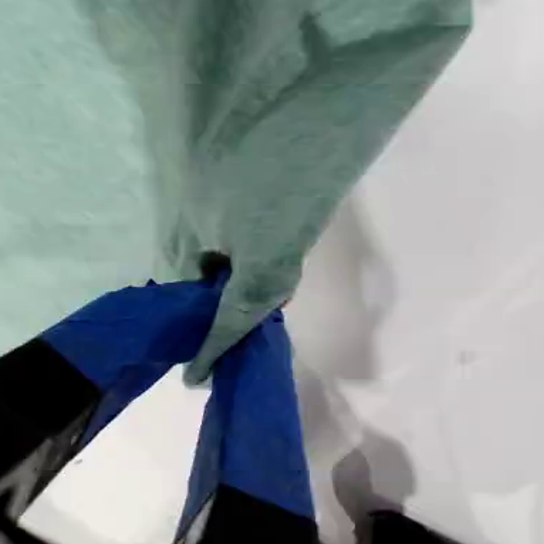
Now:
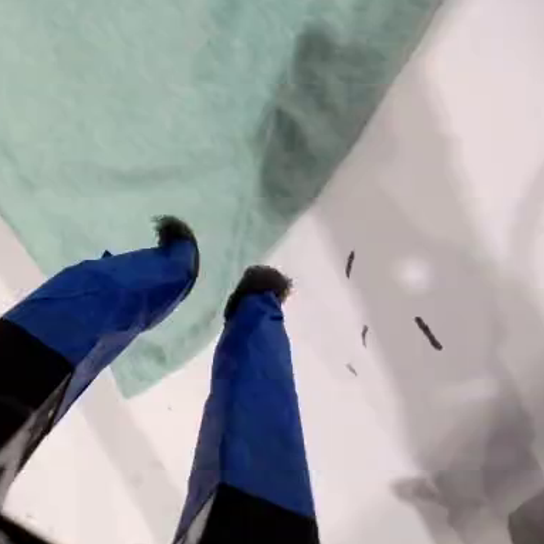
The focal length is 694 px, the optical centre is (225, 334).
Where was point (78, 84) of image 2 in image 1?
out of view
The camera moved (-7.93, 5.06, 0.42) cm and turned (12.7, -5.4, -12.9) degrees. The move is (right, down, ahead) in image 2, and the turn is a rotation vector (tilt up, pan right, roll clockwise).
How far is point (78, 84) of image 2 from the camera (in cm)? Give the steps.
Match in image 1: out of view, so can't triangulate
Estimated depth ~ 29.7 cm
